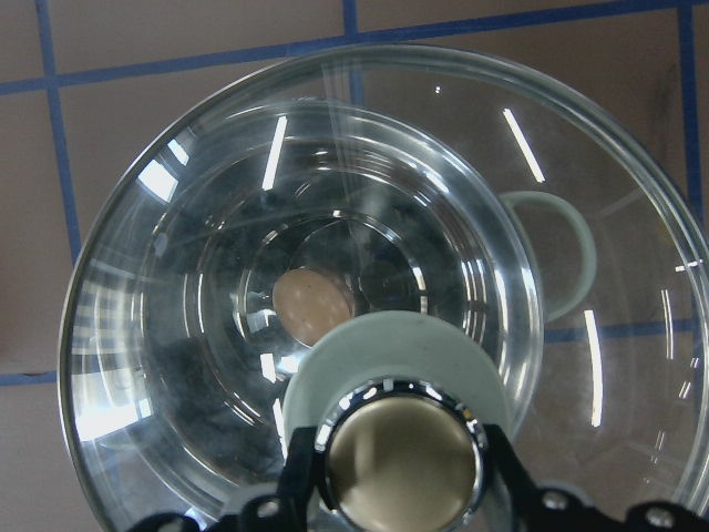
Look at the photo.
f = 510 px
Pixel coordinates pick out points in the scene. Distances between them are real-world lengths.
The segment joining the spot at 563,89 and the spot at 527,466 has a length of 10.9 inches.
The z-distance from the camera to the spot at 567,470 is 14.4 inches.
Out of the spot at 527,466 and the spot at 563,89, closest to the camera is the spot at 563,89.
The spot at 365,412 lies at a distance from the spot at 567,470 of about 11.5 inches.
The spot at 507,287 is farther from the camera than the spot at 437,330 by 4.2 inches.
Measured from the camera, the spot at 365,412 is 5.4 inches away.
Taking depth into account, the spot at 437,330 and the spot at 507,287 are 4.7 inches apart.
The image puts the spot at 208,153 at a depth of 8.2 inches.
